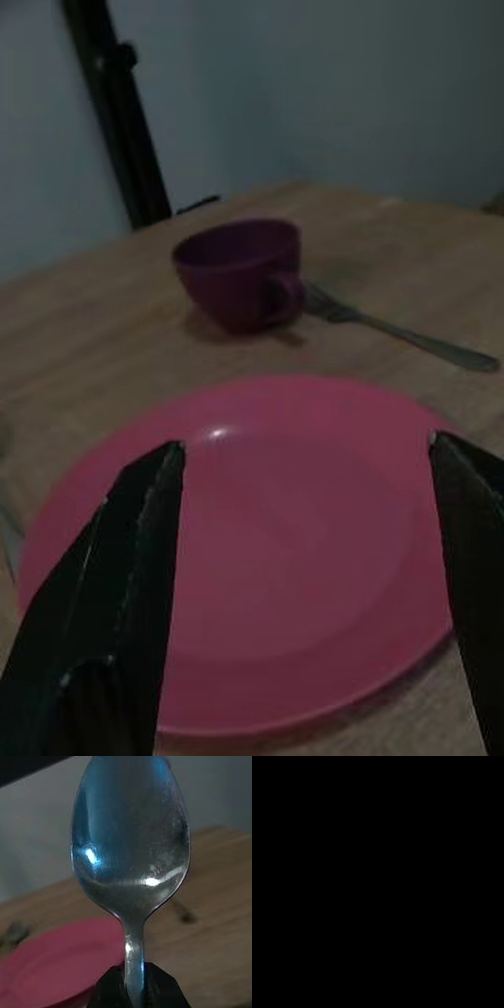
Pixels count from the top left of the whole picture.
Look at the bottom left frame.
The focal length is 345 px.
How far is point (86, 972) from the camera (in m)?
0.438
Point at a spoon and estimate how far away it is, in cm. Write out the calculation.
Location: (132, 842)
Edges: (76, 877), (185, 877)
Apparent size = 185 - 76 = 109 px
True size ≈ 3.8 cm
Depth = focal length * true size / apparent size = 345 * 3.8 / 109 = 12.0 cm
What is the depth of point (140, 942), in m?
0.110
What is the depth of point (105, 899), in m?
0.120
